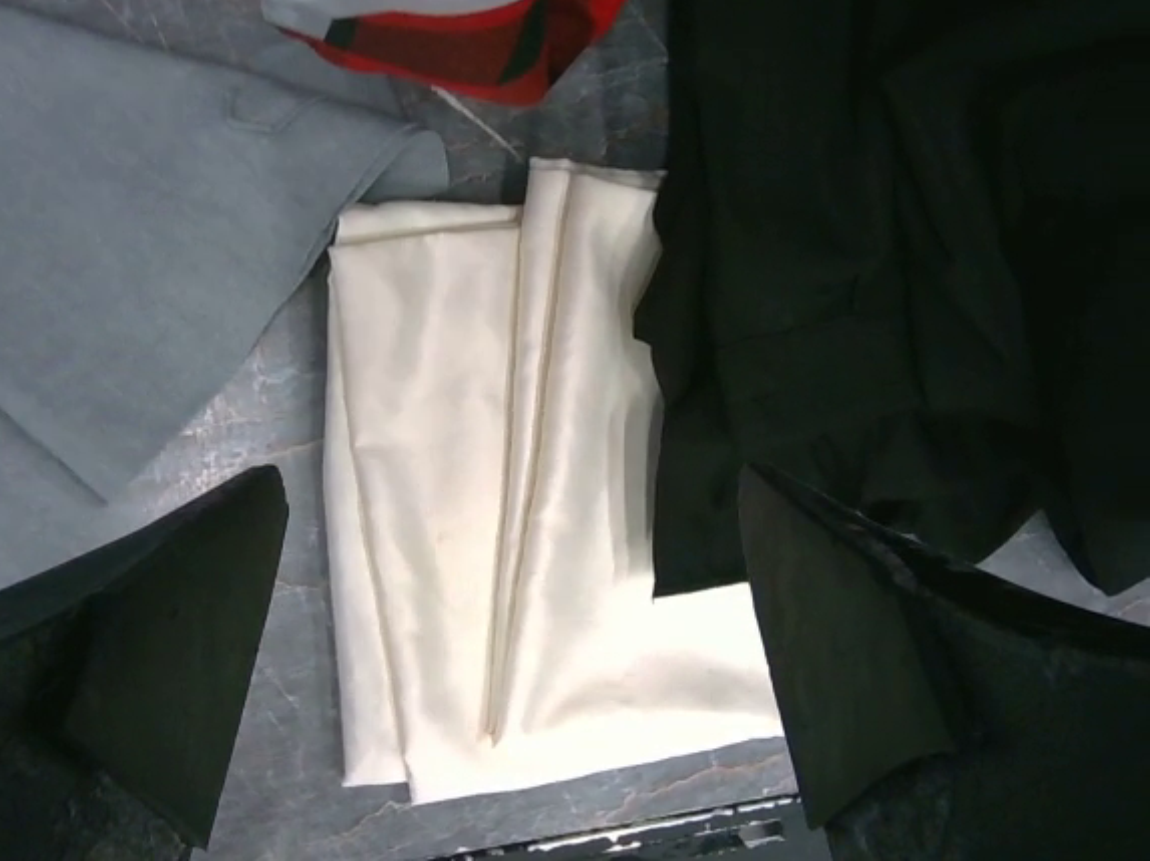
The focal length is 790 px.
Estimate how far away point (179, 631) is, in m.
0.10
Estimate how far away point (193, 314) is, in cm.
28.3
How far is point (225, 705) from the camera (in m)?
0.12
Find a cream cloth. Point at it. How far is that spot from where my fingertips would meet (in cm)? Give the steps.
Where the fingertips would meet: pixel (507, 479), depth ≈ 14.9 cm
Cream cloth: pixel (510, 659), depth ≈ 30.8 cm
Ahead = object depth - fingertip depth = 30.8 - 14.9 = 15.9 cm
Right of the fingertips ≈ -0.1 cm
Down from the fingertips ≈ 9.2 cm
Distance = √(ahead² + right² + down²) = √(15.9² + (-0.1)² + 9.2²) = 18.4 cm
